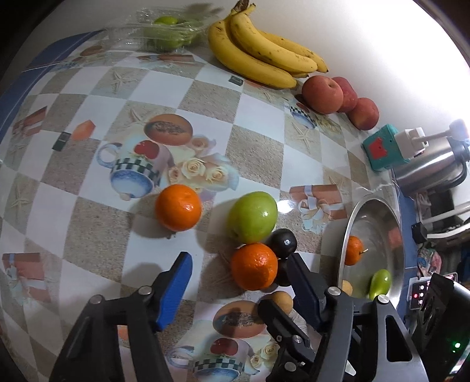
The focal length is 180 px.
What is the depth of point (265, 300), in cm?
13.5
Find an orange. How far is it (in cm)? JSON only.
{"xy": [254, 266], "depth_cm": 12.9}
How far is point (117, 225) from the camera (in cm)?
13.0
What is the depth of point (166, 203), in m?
0.12
